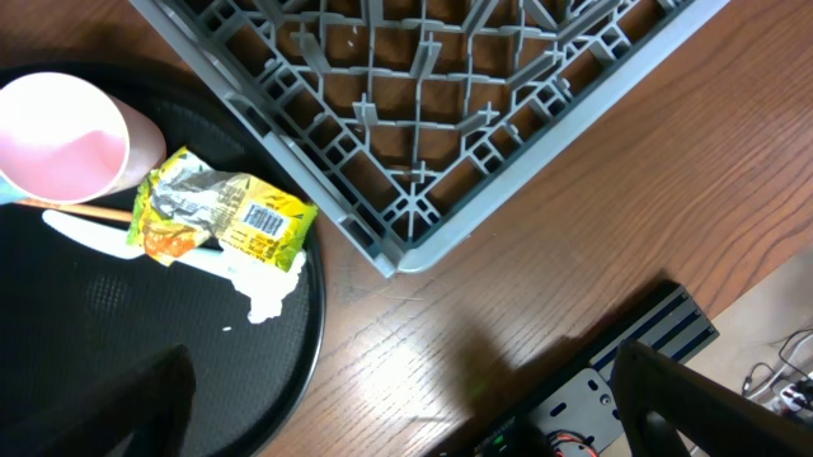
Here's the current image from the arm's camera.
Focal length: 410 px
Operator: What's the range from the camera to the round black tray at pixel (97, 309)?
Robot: 338 millimetres
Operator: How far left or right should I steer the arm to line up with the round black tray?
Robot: left by 254 millimetres
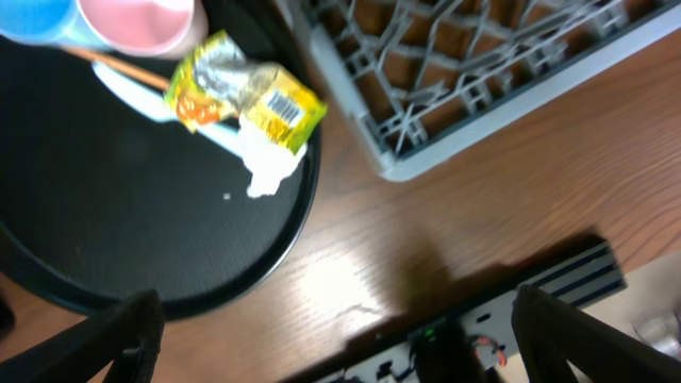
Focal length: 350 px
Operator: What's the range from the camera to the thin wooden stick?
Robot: 317 millimetres
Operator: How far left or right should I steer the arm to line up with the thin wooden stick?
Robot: left by 178 millimetres
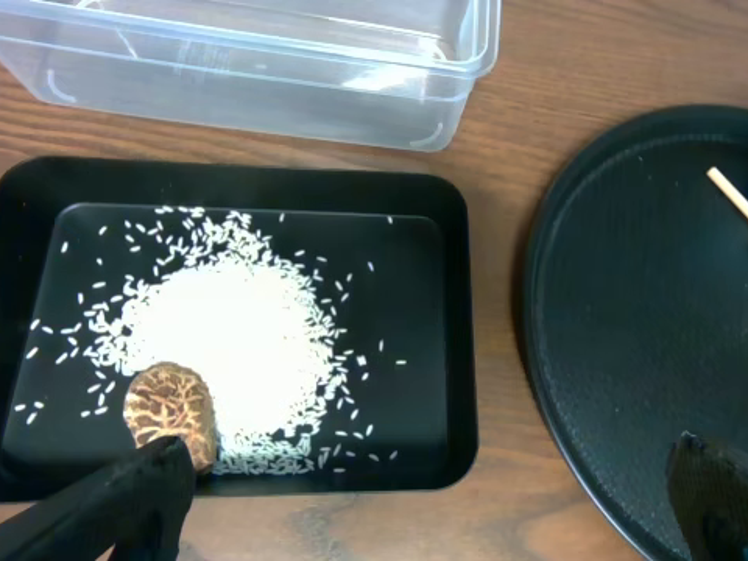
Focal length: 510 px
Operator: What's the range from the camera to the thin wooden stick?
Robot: 389 millimetres
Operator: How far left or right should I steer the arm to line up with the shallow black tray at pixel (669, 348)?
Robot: right by 161 millimetres
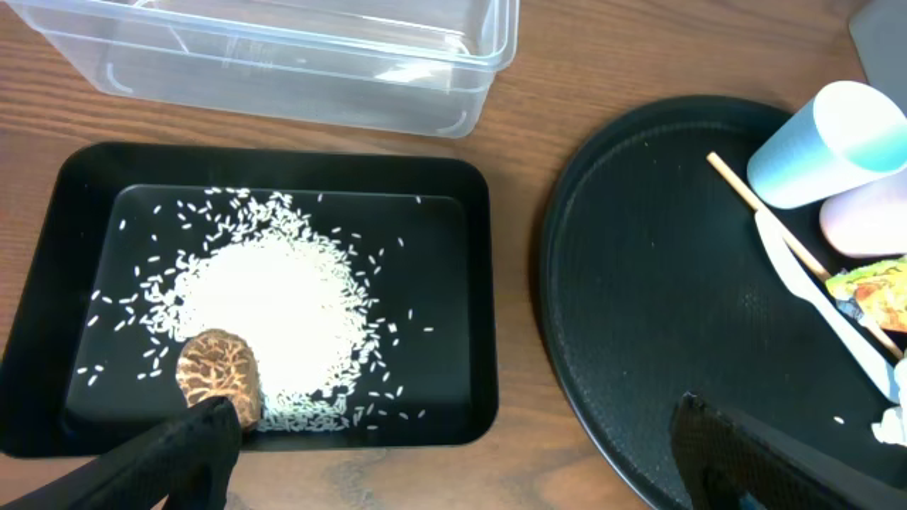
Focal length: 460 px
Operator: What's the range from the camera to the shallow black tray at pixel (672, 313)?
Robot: 345 millimetres
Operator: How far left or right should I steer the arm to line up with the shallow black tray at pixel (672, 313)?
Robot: right by 162 millimetres
